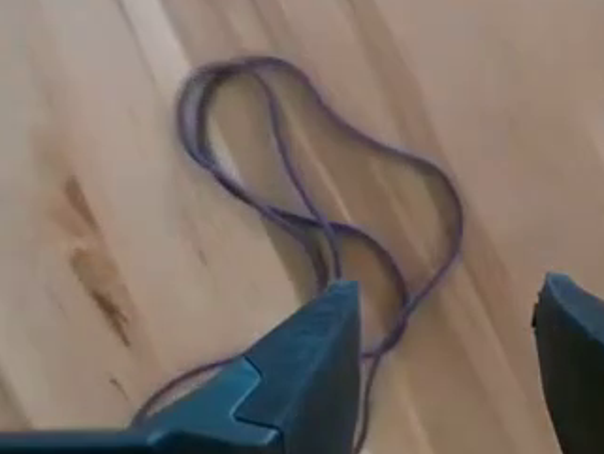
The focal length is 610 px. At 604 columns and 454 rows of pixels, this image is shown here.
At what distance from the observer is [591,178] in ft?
0.480

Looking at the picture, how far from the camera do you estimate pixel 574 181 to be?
147 mm

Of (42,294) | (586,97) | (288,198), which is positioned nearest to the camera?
(586,97)

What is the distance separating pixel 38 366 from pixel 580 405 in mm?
161

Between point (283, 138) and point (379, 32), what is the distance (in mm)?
38

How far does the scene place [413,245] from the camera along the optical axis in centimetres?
16.0

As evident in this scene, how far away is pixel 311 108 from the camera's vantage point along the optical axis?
0.541 feet

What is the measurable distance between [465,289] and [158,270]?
8.6 cm

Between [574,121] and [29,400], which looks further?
[29,400]

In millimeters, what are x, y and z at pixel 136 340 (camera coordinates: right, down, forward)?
(-46, 32, 184)

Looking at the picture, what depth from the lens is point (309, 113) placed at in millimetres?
165

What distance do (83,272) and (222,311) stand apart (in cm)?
4.3

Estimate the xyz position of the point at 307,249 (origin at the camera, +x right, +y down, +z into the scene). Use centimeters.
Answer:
(0.2, 0.6, 16.8)

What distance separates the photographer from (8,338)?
19.5 cm

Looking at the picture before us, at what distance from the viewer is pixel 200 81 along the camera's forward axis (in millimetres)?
173

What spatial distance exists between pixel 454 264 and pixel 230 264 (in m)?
0.061

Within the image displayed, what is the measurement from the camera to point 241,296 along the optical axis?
0.174 m

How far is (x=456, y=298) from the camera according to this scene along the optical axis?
0.519ft

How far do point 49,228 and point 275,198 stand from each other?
68 millimetres

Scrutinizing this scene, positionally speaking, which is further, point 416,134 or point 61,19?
point 61,19

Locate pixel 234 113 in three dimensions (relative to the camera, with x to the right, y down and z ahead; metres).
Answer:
(-0.018, -0.031, 0.171)

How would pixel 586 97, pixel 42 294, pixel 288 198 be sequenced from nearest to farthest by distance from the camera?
pixel 586 97 → pixel 288 198 → pixel 42 294

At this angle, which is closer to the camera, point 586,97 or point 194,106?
point 586,97
